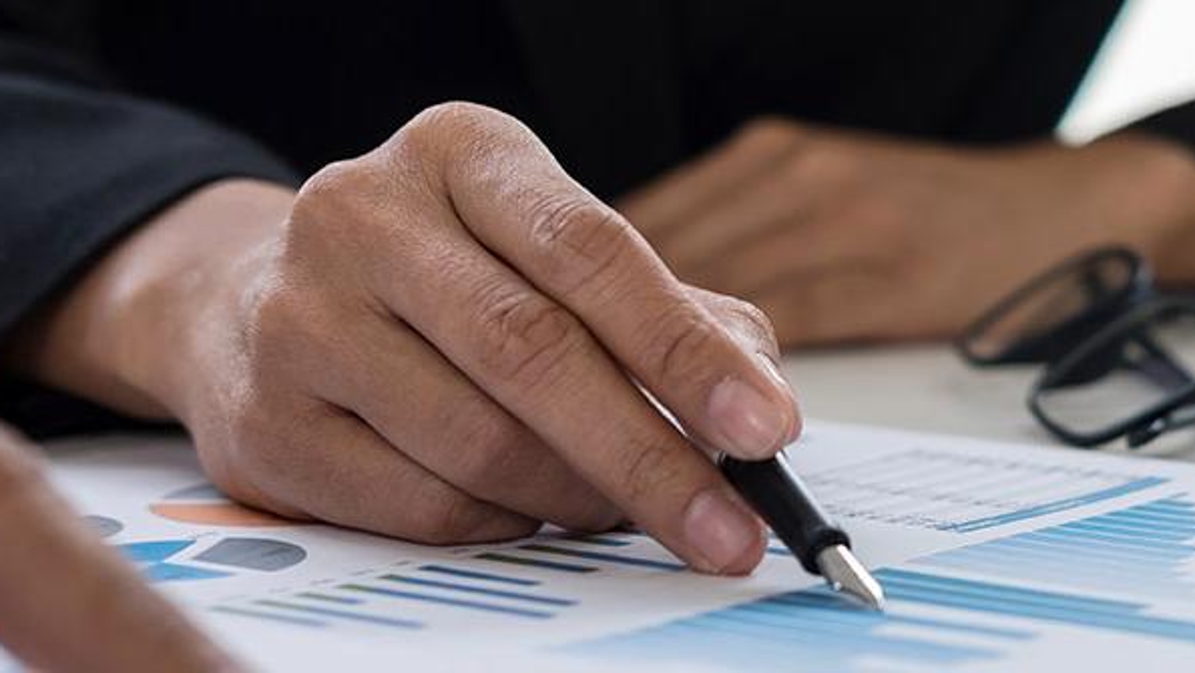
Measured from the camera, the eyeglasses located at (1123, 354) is 45 inches away.
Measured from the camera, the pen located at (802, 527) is 33 inches away.
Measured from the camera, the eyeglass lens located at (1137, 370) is 45 inches away.
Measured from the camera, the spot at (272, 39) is 53 inches away.
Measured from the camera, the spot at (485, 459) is 34 inches away.
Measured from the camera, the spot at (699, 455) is 34 inches away.
